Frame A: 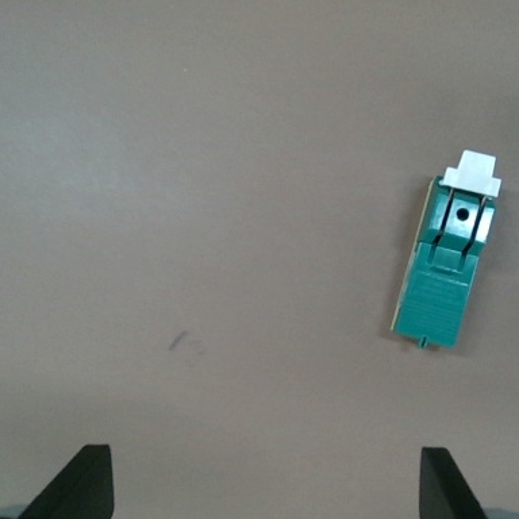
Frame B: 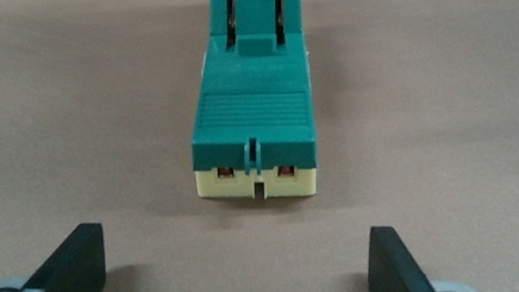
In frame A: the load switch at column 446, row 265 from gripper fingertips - 9.7 inches.
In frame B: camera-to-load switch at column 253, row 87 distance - 7.1 inches.
